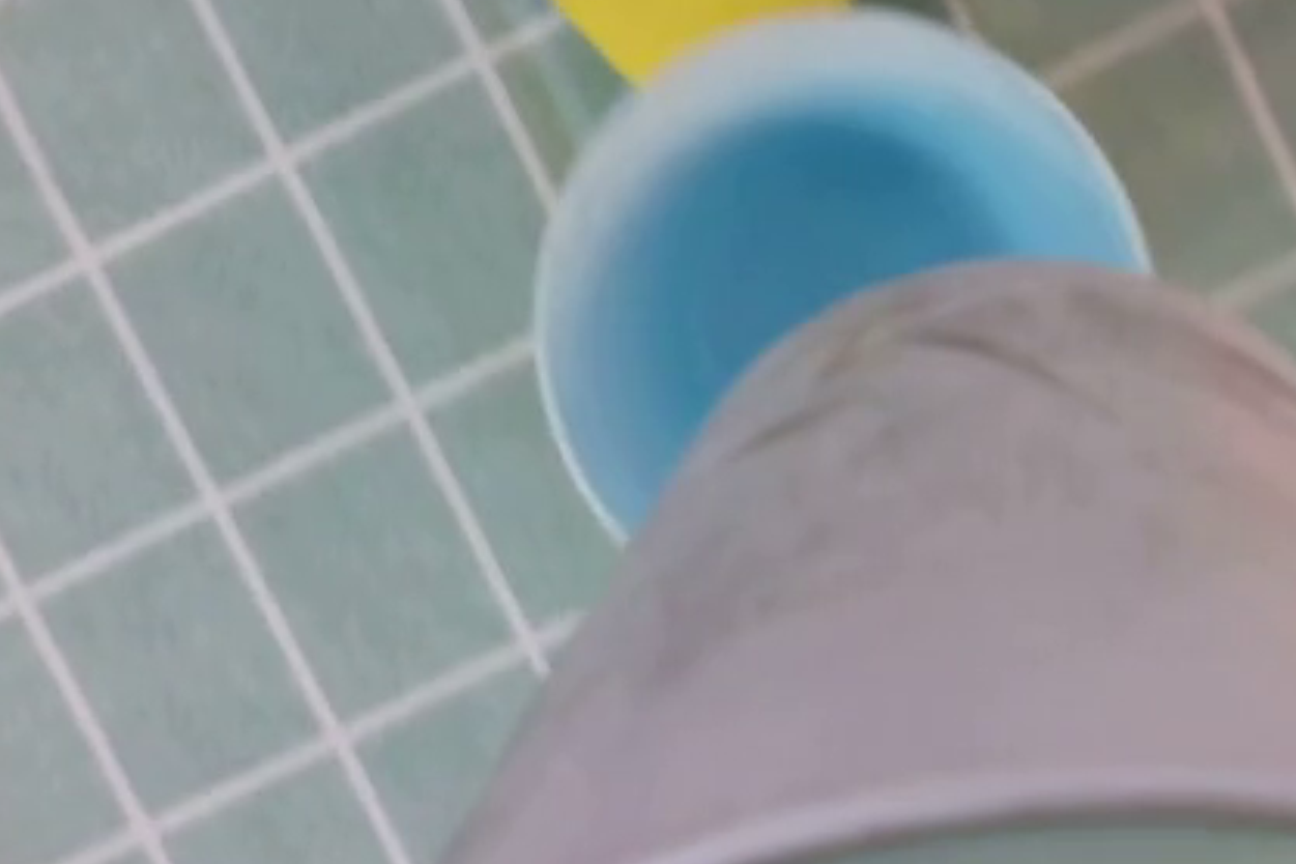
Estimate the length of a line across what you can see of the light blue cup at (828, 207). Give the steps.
Physical size: about 7.5 cm
Endpoints: (539, 357), (1050, 94)
Size in pixels = sqrt((1050 - 539)^2 + (357 - 94)^2) = 575 px
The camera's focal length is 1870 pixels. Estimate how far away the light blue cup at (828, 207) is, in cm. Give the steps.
Distance from the camera = focal length * physical size / size in pixels = 1870 * 7.5 / 575 = 24.4 cm
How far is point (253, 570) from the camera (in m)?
0.36
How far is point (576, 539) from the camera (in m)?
0.35
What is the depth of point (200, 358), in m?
0.35
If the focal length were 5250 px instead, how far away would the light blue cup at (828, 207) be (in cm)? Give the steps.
Distance from the camera = focal length * physical size / size in pixels = 5250 * 7.5 / 575 = 68.5 cm
